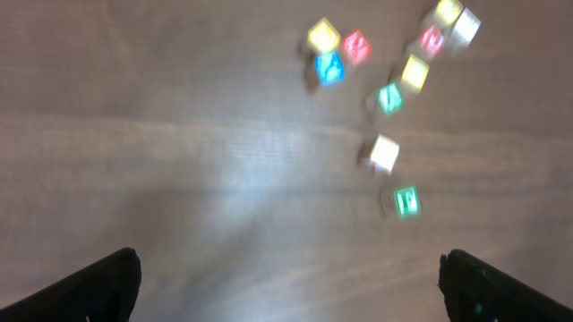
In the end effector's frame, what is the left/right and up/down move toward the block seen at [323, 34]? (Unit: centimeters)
right: 4.0, up: 5.7

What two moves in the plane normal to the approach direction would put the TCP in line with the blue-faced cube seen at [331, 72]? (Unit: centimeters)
right: 4.9, up: 1.9

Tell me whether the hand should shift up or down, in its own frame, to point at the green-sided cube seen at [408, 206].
down

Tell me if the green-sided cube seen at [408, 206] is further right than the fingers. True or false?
true

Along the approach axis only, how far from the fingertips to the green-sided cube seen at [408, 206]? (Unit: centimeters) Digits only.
20.7

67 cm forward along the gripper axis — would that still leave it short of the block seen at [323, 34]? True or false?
false

